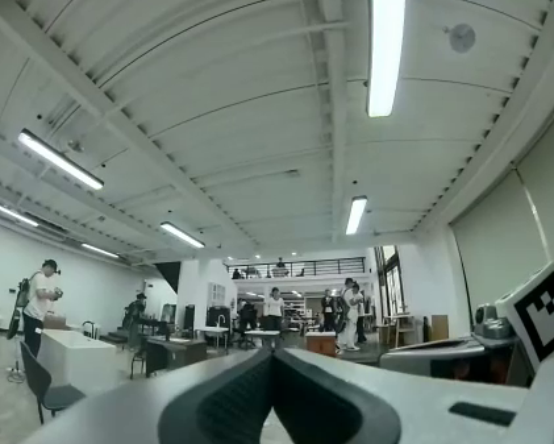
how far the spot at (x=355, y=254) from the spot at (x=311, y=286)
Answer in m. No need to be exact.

roughly 1.5 metres

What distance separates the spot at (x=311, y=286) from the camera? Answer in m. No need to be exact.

Approximately 4.8 metres.

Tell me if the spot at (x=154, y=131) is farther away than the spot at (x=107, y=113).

Yes.

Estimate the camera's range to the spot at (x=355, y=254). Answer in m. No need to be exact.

I'd say 5.0 metres.

